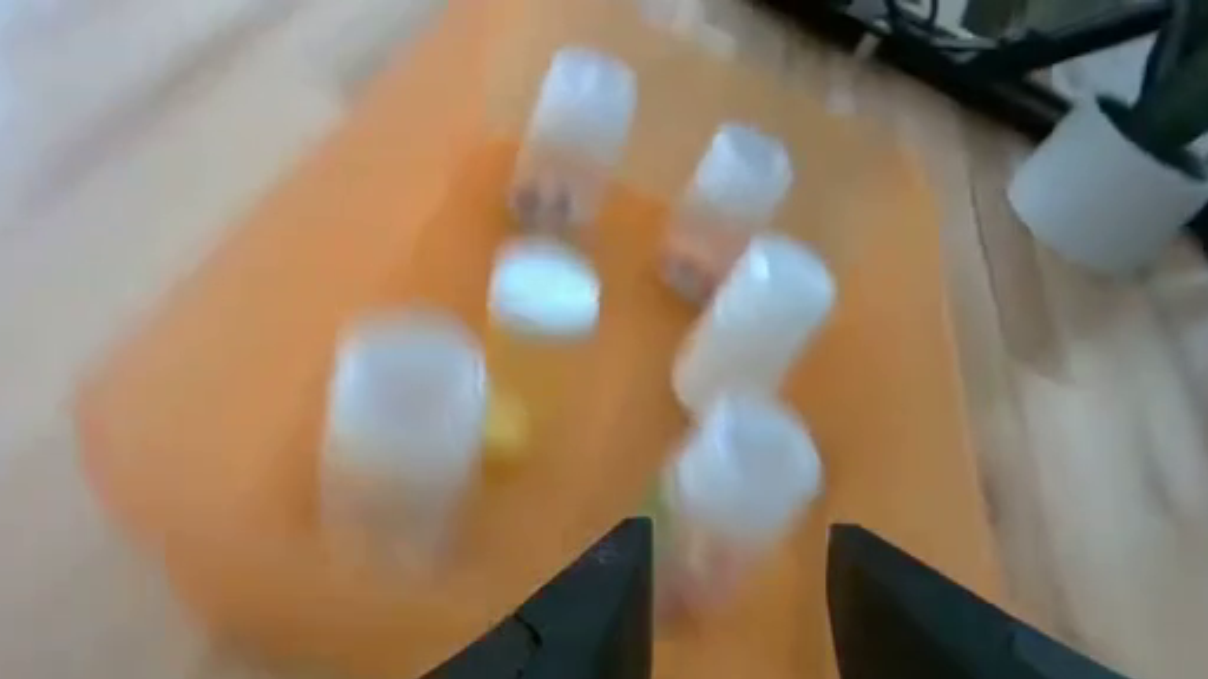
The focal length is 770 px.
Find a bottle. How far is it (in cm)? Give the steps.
Location: (765, 314)
Opposite edges: (702, 409), (808, 250)
Size in the image = √((808 - 702)² + (409 - 250)²) = 191 px
Real size ≈ 6.2 cm
Distance = focal length · real size / size in the image = 770 · 6.2 / 191 = 25.0 cm
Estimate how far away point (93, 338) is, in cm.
20.5
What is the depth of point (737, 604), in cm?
23.3
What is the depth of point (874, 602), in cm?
8.4
